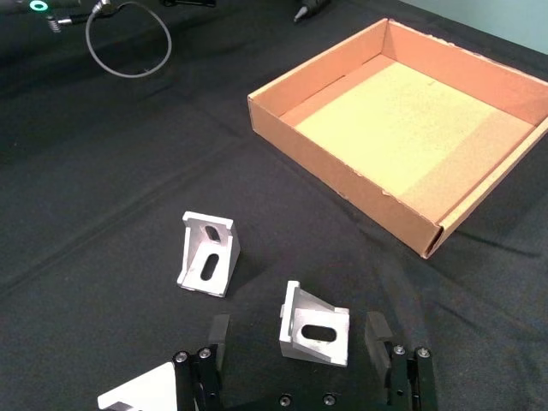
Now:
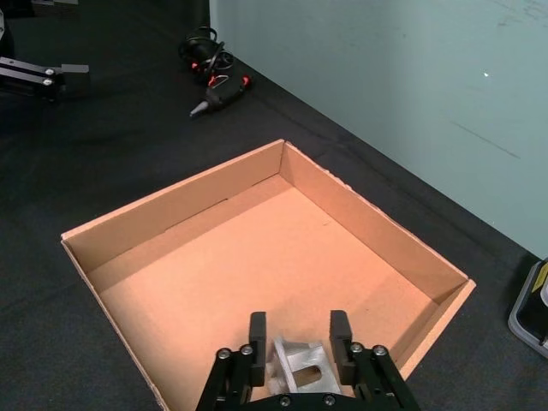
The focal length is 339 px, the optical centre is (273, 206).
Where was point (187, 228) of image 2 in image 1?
[321, 97]
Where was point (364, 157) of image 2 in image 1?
[454, 32]
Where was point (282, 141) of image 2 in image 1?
[385, 20]
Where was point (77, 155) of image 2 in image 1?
[218, 62]
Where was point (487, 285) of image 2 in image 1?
out of view
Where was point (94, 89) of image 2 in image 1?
[208, 15]
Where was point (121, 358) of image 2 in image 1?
[303, 174]
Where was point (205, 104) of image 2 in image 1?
[305, 8]
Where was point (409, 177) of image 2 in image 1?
[501, 41]
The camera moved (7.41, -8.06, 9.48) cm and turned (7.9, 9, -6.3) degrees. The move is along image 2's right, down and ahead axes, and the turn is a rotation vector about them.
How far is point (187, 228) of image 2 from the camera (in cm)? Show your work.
In image 1: (321, 97)
Lens distortion: small
With the camera's turn undone = (321, 97) rotated by (-7.9, -9, 6.3) degrees = (275, 150)
Disparity in x = 275 - 187 = 88 px
Pixels from centre = 275 - 273 = 2 px
Depth = (focal length * move right - pixels from centre * move ahead) / disparity = (339 * 7.41 - 2 * 9.48) / 88 = (2511.99 - 18.96) / 88 = 2493.03 / 88 = 28.3 cm
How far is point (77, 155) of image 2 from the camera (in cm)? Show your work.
In image 1: (218, 62)
Lens distortion: small
With the camera's turn undone = (218, 62) rotated by (-7.9, -9, 6.3) degrees = (179, 103)
Disparity in x = 179 - 77 = 102 px
Pixels from centre = 179 - 273 = -94 px
Depth = (focal length * move right - pixels from centre * move ahead) / disparity = (339 * 7.41 - (-94) * 9.48) / 102 = (2511.99 - (-891.12)) / 102 = 3403.11 / 102 = 33.4 cm
